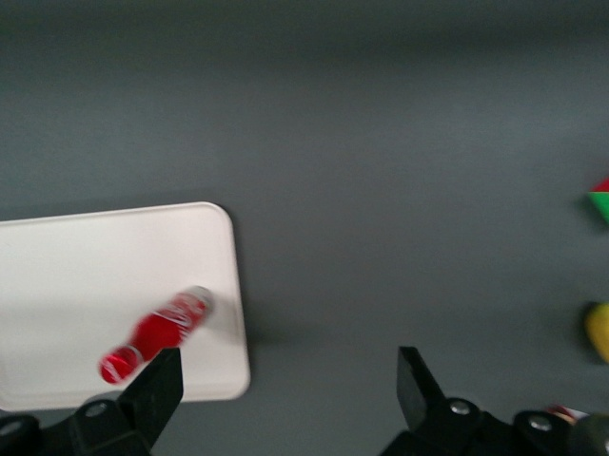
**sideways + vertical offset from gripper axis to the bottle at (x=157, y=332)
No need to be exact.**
left by 14 centimeters; down by 8 centimeters

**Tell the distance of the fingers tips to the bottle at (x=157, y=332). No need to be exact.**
26 centimeters

